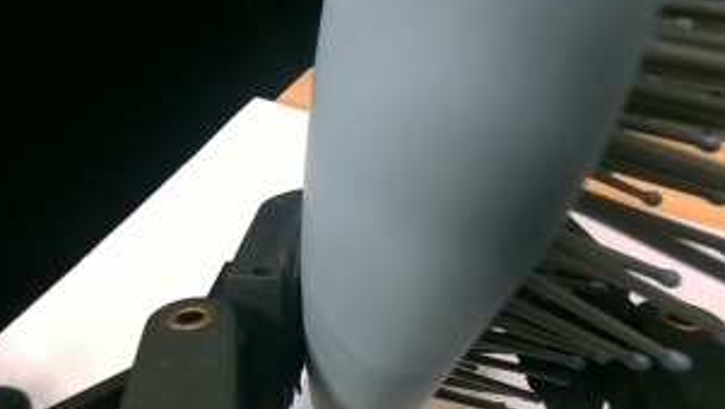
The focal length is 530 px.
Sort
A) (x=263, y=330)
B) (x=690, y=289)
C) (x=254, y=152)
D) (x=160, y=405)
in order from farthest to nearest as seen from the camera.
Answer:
1. (x=254, y=152)
2. (x=690, y=289)
3. (x=263, y=330)
4. (x=160, y=405)

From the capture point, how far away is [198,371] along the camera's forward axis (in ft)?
0.201

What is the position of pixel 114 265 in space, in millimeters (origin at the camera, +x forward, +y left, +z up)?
(489, 233, -58)

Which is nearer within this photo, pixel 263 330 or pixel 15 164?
pixel 263 330

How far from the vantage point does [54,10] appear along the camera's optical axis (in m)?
0.877

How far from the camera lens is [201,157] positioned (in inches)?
22.20

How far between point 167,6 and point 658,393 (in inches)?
43.65

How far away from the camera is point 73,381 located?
40.9 centimetres

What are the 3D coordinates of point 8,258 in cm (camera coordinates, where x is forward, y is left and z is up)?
(93.6, 63.9, -9.8)

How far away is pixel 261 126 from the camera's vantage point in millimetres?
568

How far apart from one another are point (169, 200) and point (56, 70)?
21.68 inches

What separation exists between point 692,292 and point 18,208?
39.97 inches

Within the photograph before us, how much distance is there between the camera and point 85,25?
3.004ft

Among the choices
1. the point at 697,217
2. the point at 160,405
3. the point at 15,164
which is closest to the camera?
the point at 160,405

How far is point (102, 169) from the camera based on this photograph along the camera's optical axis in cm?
101.3

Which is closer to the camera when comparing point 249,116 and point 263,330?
point 263,330

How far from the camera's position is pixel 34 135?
0.909 meters

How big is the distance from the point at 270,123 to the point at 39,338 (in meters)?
0.297

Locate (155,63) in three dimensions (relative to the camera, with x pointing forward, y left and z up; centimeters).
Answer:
(102.7, 40.4, 27.5)

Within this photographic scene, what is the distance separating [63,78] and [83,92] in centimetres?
4.0

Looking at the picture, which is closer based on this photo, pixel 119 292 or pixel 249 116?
pixel 119 292

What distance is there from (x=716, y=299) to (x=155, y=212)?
0.472 m

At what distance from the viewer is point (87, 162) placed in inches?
38.91
